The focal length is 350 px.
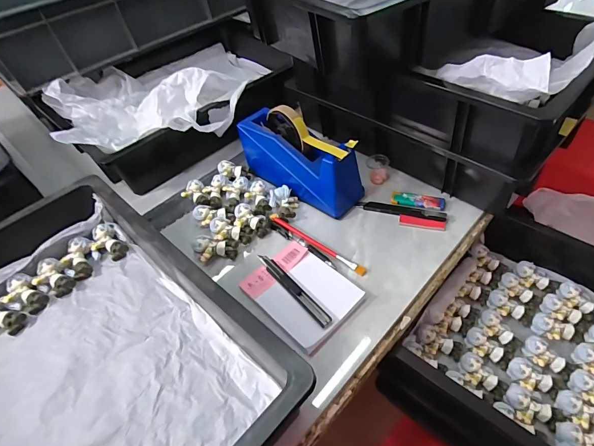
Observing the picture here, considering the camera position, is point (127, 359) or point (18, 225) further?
point (18, 225)

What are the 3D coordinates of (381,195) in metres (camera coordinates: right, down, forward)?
(0.132, -0.042, 0.533)

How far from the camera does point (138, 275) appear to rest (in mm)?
524

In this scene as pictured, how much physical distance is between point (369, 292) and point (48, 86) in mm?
635

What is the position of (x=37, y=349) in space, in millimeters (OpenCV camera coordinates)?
(-323, 160, 489)

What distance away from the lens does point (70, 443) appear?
1.271 feet

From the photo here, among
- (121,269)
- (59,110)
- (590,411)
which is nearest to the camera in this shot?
(590,411)

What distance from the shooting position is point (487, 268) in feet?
1.800

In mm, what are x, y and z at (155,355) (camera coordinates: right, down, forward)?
(-160, 153, 428)

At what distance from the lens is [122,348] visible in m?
0.450

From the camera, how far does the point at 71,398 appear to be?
425mm

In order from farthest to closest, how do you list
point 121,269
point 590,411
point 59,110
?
1. point 59,110
2. point 121,269
3. point 590,411

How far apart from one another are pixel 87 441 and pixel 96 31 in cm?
67.5

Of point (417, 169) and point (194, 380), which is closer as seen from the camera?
point (194, 380)

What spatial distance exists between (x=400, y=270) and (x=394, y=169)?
198 mm

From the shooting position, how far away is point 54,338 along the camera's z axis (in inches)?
19.07

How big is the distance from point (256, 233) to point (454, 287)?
30.9 cm

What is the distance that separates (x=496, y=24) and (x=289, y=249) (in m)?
0.472

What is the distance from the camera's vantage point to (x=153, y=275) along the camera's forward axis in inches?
20.37

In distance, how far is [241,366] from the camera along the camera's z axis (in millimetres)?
393

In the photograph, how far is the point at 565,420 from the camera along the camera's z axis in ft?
1.272

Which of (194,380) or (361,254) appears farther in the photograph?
(361,254)

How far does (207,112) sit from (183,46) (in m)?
0.309
